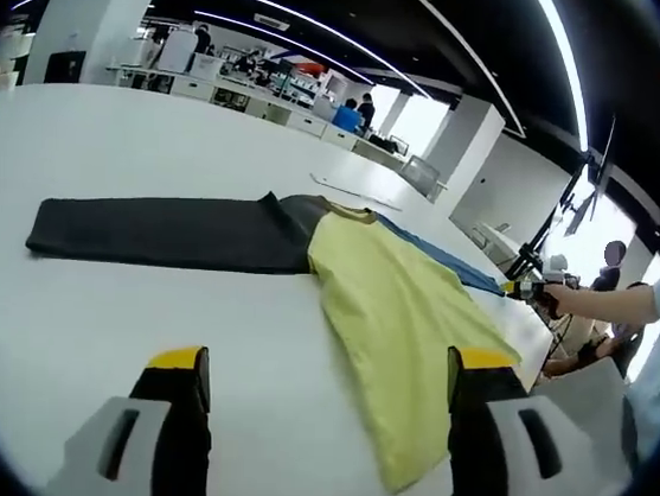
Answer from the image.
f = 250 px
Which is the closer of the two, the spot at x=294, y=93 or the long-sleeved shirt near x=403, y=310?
Going with the long-sleeved shirt near x=403, y=310.
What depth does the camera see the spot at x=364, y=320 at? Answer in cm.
Somewhere near 23.8 cm.
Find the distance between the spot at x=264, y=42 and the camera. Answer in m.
Estimated at 4.465 m.
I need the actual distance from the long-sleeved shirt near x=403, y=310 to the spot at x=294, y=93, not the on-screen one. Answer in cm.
Just about 606.0 cm.
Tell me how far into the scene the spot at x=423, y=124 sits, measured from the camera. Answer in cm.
About 504.6 cm.
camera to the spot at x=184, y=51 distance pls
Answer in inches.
Roughly 51.6 in from the viewpoint.
